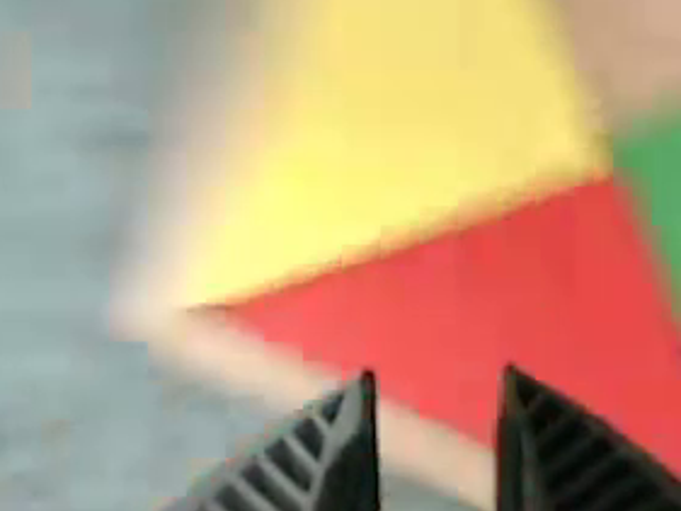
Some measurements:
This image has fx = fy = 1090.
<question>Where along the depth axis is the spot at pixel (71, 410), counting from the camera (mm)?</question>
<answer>Seen from the camera, the spot at pixel (71, 410) lies at a depth of 202 mm.</answer>
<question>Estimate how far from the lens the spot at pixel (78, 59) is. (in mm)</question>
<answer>The z-distance from the camera to the spot at pixel (78, 59) is 189 mm.</answer>
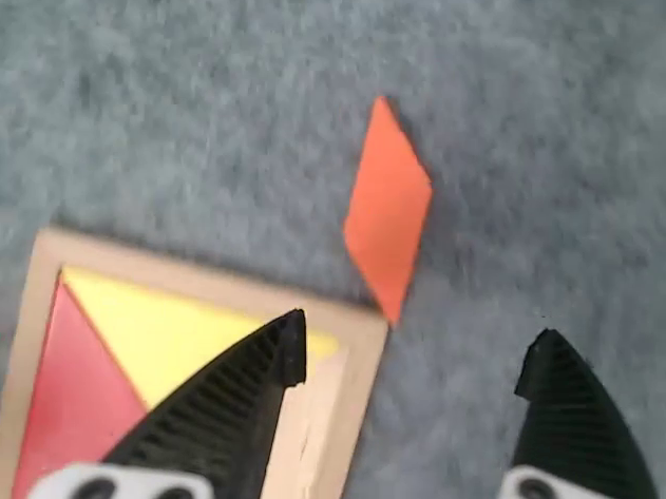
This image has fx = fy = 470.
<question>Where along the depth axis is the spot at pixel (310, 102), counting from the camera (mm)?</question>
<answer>Seen from the camera, the spot at pixel (310, 102) lies at a depth of 167 mm.</answer>
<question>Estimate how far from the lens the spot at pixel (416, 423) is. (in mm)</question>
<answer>The z-distance from the camera to the spot at pixel (416, 423) is 181 mm.</answer>
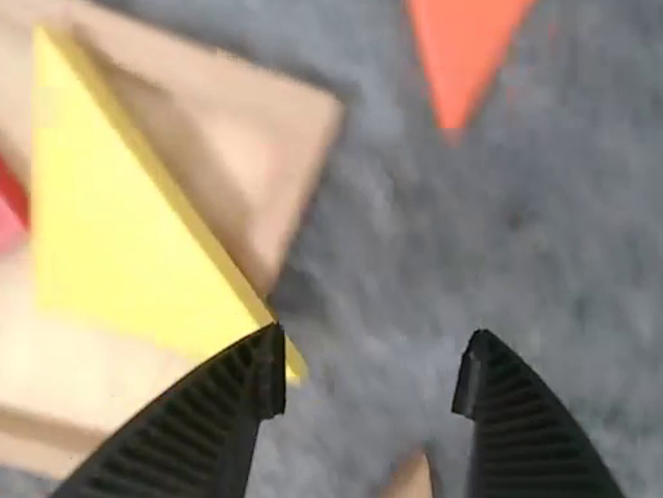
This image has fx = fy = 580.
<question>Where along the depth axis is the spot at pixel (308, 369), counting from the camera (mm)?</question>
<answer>Seen from the camera, the spot at pixel (308, 369) lies at a depth of 166 mm.</answer>
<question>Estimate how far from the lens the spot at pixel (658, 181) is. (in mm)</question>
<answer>The z-distance from the camera to the spot at pixel (658, 181) is 155 mm.</answer>
